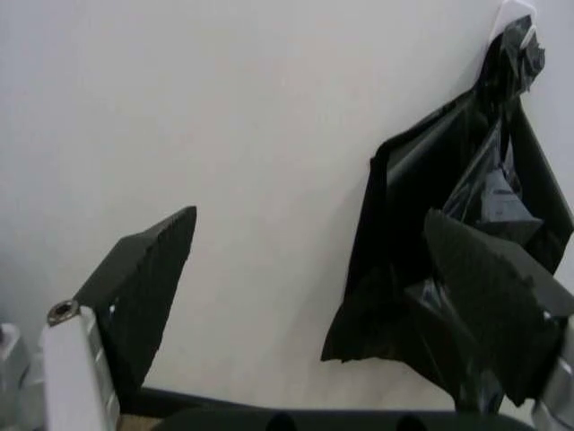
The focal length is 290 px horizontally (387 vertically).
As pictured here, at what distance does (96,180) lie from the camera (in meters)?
0.434

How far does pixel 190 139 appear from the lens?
425 millimetres

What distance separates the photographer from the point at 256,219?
0.463 metres

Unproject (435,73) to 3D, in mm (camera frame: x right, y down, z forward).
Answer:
(215, -157, 417)

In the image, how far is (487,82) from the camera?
40.4 cm

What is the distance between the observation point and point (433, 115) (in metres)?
0.425

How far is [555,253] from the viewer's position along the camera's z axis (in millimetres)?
423

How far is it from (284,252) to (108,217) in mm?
280

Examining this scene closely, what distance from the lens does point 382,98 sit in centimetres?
42.3

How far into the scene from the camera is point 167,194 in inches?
17.52

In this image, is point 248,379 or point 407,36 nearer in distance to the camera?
point 407,36

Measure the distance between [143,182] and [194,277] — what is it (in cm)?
13.8

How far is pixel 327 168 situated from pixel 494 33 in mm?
270

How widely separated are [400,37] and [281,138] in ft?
0.646

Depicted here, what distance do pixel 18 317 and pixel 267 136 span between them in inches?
19.06

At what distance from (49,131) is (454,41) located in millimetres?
584

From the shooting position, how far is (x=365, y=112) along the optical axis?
42.7cm

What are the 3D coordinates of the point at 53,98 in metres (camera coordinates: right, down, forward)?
(-0.325, -0.126, 0.400)

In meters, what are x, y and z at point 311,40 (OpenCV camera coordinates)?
(0.035, -0.183, 0.398)

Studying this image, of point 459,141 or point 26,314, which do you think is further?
point 26,314

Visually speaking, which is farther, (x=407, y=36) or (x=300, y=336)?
(x=300, y=336)
